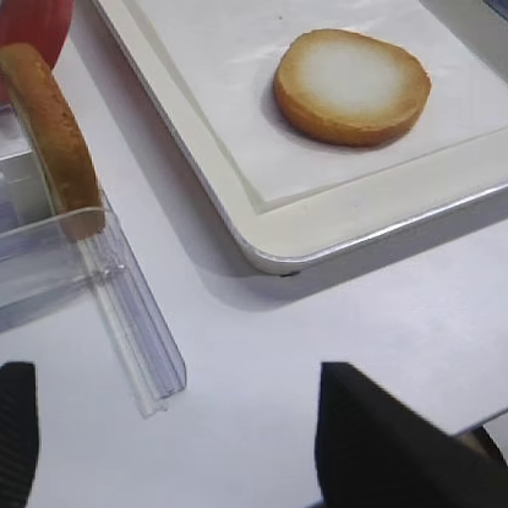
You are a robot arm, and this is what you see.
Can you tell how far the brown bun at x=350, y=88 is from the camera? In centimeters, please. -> roughly 38.5 centimeters
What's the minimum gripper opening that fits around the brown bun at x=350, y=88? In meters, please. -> roughly 0.093 meters
